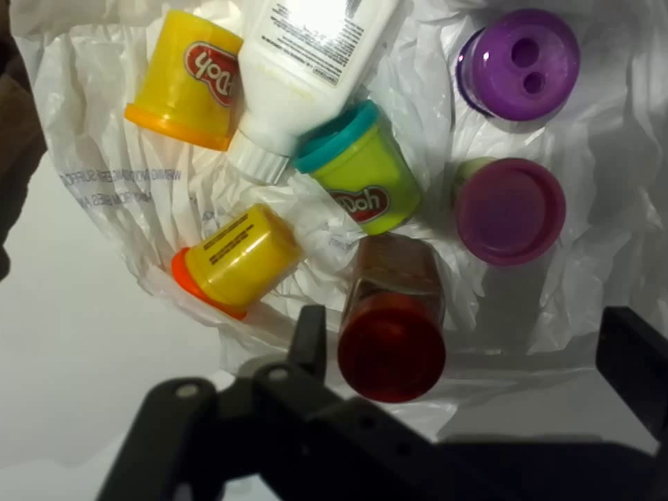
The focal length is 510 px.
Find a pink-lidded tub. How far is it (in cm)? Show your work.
Location: (509, 212)
Edges: (455, 212), (566, 212)
Apparent span = 566 − 455 = 111 px
True span ≈ 5.3 cm
Depth = focal length × true span / apparent span = 510 × 5.3 / 111 = 24.4 cm
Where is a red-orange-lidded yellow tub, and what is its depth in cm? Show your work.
Location: (252, 254)
Edges: (197, 297), (279, 217)
Apparent span = √((279 − 197)² + (297 − 217)²) = 115 px
True span ≈ 6.0 cm
Depth = focal length × true span / apparent span = 510 × 6.0 / 115 = 26.6 cm
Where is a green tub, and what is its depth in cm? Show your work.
Location: (376, 178)
Edges: (327, 122), (394, 228)
Apparent span = √((394 − 327)² + (228 − 122)²) = 125 px
True span ≈ 6.3 cm
Depth = focal length × true span / apparent span = 510 × 6.3 / 125 = 25.7 cm
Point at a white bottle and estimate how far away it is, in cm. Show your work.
Location: (300, 83)
Edges: (241, 48), (349, 101)
Apparent span = √((349 − 241)² + (101 − 48)²) = 120 px
True span ≈ 5.6 cm
Depth = focal length × true span / apparent span = 510 × 5.6 / 120 = 23.8 cm
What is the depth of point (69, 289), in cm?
32.6
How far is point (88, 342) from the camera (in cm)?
34.0
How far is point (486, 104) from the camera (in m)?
0.225
